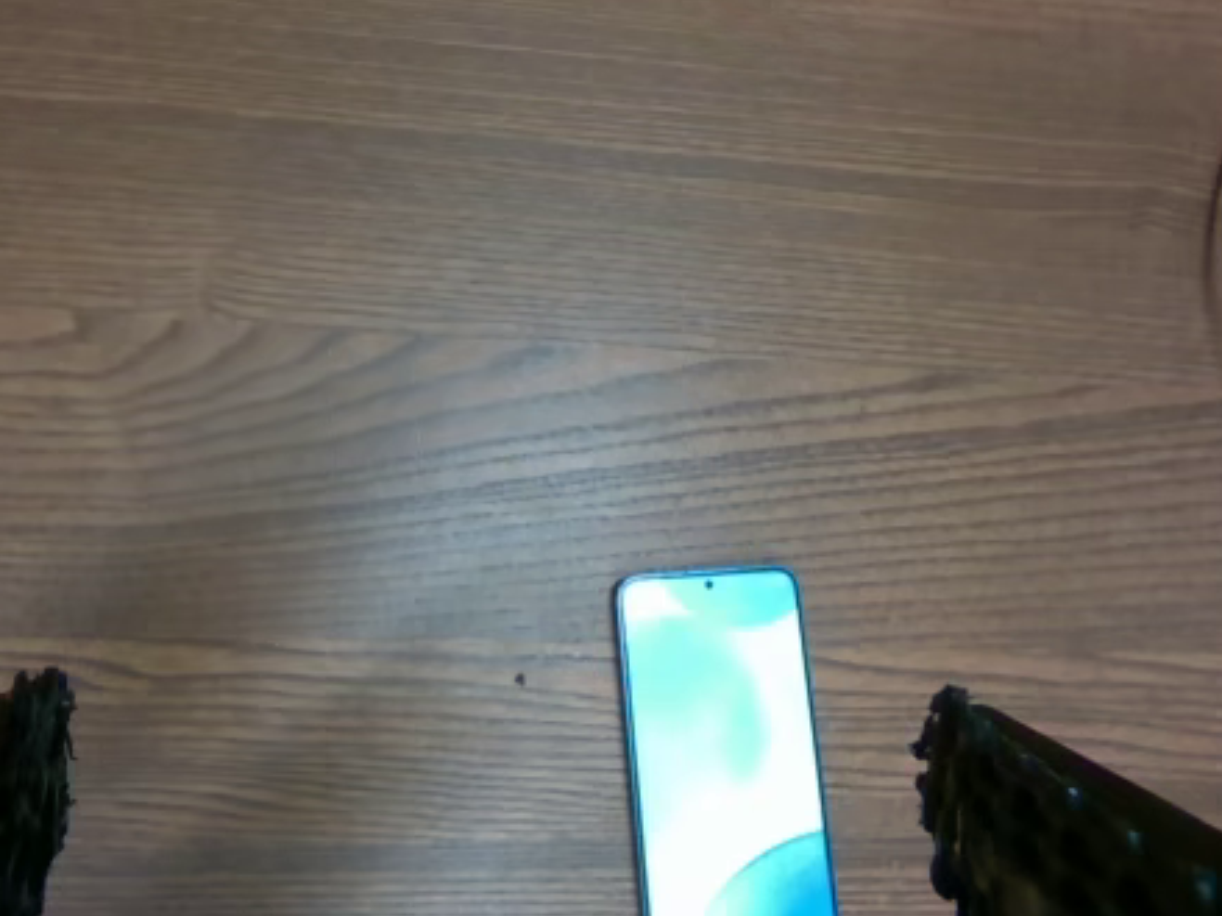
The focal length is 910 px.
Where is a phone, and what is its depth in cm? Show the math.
Location: (716, 686)
Endpoints: (631, 757), (814, 740)
Size in pixels = sqrt((814 - 631)**2 + (757 - 740)**2) = 184 px
Physical size ~ 7.3 cm
Depth = focal length * physical size / size in pixels = 910 * 7.3 / 184 = 36.1 cm
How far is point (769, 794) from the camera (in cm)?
34.4
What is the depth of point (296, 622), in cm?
33.7
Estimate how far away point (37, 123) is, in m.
0.359
